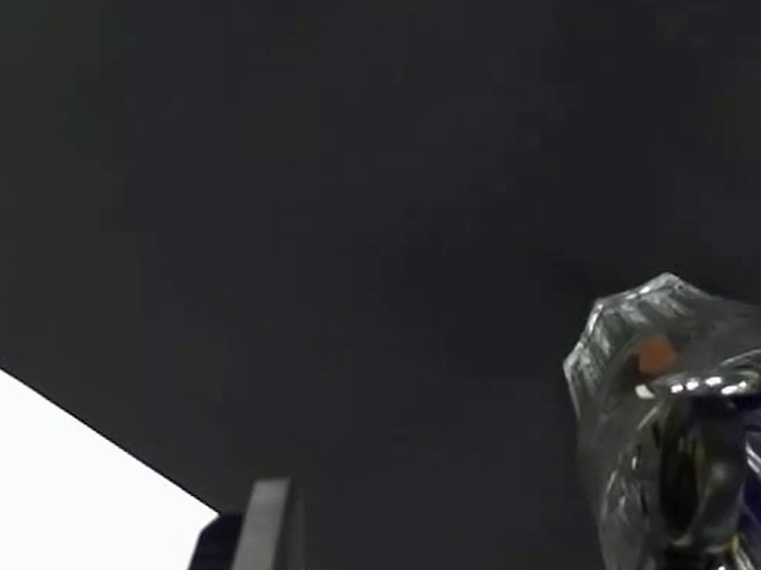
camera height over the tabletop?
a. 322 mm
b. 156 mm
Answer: a.
